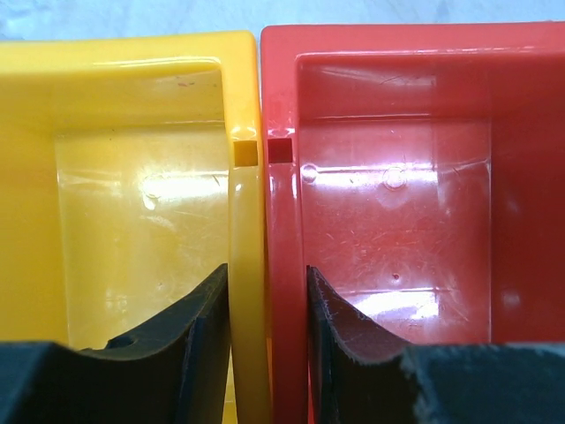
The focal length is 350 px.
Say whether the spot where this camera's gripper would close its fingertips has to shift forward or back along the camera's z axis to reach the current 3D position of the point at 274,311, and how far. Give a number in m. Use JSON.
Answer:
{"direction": "back", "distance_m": 0.038}

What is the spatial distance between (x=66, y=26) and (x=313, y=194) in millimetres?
151

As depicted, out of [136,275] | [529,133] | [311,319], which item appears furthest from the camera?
[136,275]

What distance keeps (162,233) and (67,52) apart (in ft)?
0.29

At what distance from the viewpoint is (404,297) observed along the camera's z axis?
0.580ft

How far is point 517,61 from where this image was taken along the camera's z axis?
0.378ft

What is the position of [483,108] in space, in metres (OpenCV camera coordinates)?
(0.091, -0.050, 0.159)

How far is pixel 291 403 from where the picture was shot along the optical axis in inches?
4.31

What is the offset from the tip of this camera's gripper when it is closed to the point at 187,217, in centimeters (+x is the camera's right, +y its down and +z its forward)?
(-4.3, -2.3, 2.5)

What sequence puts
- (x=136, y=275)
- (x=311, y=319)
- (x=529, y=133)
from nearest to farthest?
(x=311, y=319), (x=529, y=133), (x=136, y=275)

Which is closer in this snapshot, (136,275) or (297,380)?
(297,380)

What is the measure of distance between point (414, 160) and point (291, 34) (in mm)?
94

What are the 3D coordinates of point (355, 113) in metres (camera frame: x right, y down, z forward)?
(0.032, -0.048, 0.164)

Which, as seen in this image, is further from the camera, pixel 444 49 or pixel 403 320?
pixel 403 320

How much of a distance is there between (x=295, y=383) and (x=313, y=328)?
0.074ft

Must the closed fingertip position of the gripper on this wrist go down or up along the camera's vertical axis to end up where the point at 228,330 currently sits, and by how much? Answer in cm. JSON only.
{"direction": "down", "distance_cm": 1.8}

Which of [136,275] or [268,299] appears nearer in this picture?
[268,299]

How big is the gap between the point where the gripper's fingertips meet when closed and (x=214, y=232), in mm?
42

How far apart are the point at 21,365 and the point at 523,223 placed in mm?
189

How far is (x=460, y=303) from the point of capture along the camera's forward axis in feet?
0.59

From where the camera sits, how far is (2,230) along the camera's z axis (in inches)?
5.96

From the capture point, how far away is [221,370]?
110mm

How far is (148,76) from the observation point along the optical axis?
0.12 m

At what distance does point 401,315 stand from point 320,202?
72 millimetres

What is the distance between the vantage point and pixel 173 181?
17.2cm

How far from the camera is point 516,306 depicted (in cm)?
16.9

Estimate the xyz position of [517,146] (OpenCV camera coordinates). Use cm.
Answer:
(10.7, -3.2, 15.9)
